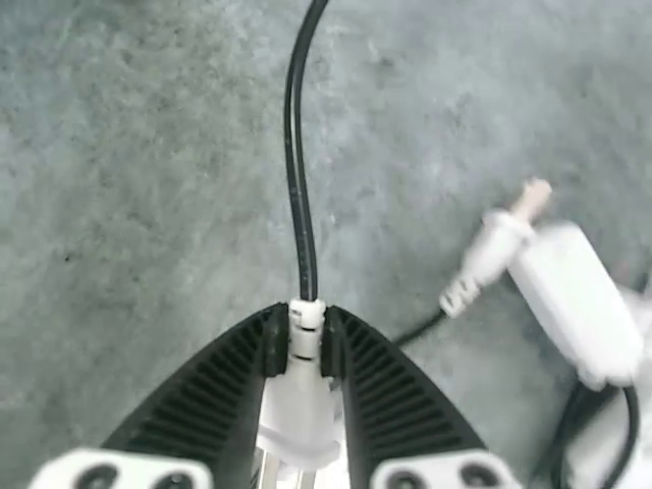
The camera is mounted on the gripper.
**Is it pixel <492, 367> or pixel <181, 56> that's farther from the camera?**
Pixel <492, 367>, I'd say.

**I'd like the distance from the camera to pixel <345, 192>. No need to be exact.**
The camera is 169 mm from pixel <345, 192>.

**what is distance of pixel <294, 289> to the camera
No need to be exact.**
Estimated at 178 mm.

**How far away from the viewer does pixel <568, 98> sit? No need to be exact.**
164 mm from the camera.

